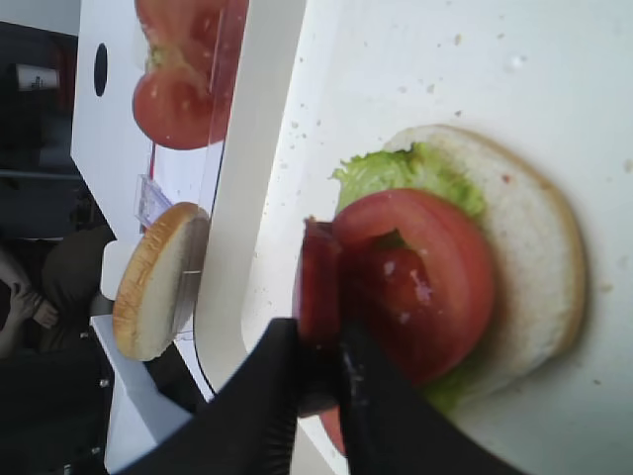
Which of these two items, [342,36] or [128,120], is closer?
[342,36]

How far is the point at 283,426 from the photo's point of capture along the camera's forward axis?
0.303 feet

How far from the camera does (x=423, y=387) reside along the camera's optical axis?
0.421 feet

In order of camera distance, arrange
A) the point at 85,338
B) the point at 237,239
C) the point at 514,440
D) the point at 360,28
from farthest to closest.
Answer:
the point at 85,338 → the point at 237,239 → the point at 360,28 → the point at 514,440

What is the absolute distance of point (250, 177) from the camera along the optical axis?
0.804 feet

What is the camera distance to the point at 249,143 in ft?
0.78

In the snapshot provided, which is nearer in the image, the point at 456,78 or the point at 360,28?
the point at 456,78

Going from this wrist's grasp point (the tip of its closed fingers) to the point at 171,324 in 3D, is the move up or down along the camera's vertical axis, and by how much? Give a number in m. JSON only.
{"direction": "down", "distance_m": 0.023}

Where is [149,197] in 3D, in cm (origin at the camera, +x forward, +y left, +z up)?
(39.6, 13.9, 2.1)

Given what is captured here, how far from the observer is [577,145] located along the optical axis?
0.12 metres

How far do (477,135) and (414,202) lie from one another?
1.23 inches

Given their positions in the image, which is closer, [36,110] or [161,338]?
[161,338]

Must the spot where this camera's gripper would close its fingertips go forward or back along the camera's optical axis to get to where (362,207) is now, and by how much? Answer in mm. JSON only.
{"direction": "forward", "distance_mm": 24}

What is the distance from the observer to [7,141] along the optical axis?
2.86m

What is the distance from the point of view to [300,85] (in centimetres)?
22.6

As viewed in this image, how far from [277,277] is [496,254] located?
0.448 feet

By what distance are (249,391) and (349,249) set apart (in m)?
0.07

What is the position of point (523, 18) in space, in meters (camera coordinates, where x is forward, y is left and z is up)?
(0.136, -0.057, 0.057)

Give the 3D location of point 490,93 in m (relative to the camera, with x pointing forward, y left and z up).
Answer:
(0.144, -0.051, 0.038)

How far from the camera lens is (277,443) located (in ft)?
0.28

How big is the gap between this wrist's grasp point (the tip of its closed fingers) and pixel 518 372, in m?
0.05

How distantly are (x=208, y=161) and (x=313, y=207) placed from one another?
64 millimetres

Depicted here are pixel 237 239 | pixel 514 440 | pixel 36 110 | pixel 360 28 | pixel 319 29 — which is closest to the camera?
pixel 514 440

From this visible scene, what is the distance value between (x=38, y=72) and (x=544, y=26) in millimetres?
1663

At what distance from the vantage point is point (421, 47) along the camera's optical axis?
166mm

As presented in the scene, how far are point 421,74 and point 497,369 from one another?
0.10 metres

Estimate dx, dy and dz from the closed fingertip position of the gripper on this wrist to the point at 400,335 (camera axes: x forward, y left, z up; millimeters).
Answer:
(7, -21, 3)
